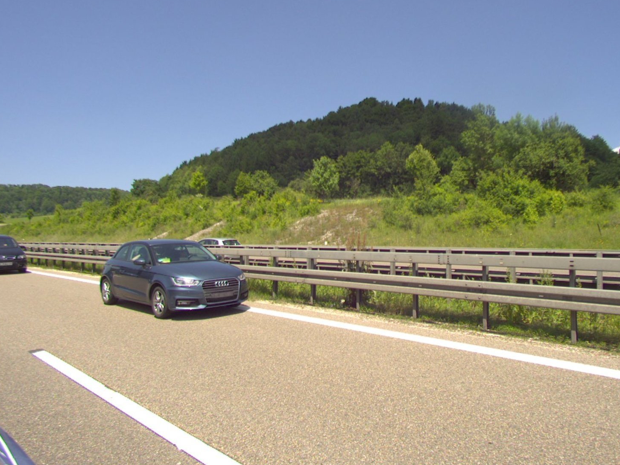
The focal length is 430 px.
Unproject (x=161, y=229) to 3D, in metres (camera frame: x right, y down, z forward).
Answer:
(-22.74, -0.39, 67.39)

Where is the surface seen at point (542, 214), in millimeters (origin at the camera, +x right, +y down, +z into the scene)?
(16990, -1272, 30070)

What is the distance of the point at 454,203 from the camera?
36535 millimetres

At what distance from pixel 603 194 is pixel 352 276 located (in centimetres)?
2760

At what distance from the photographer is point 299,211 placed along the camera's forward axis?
50.2 metres

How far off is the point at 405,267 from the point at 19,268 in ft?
56.7

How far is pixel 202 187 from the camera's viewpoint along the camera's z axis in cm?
7687

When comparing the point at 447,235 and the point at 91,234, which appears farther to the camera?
the point at 91,234

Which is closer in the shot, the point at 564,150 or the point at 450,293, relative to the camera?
the point at 450,293

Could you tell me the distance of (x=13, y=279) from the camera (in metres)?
16.7

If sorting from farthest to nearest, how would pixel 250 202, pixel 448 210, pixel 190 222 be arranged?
pixel 190 222 → pixel 250 202 → pixel 448 210

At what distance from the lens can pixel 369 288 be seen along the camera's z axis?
8.06m

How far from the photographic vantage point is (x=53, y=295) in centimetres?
1158

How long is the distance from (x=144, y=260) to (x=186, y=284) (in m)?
1.25

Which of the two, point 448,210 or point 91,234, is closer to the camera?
point 448,210

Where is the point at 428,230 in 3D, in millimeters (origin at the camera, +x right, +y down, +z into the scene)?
(9720, -121, 34058)

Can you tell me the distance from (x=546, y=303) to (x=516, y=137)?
157 ft

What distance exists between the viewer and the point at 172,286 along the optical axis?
8036 millimetres

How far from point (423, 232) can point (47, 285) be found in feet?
89.0

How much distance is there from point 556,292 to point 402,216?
31241mm

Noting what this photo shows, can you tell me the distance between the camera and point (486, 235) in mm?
30254

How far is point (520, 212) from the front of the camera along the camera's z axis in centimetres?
3133

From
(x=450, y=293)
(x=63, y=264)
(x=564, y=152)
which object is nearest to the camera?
(x=450, y=293)
